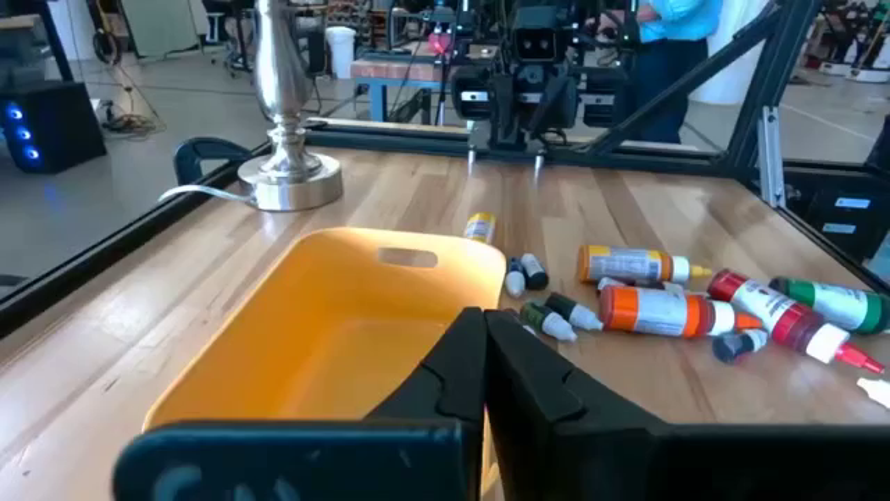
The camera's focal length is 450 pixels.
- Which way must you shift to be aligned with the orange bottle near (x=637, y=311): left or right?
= right
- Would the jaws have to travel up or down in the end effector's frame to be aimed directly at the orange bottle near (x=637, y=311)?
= down
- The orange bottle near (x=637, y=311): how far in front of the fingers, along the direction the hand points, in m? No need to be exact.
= 0.22
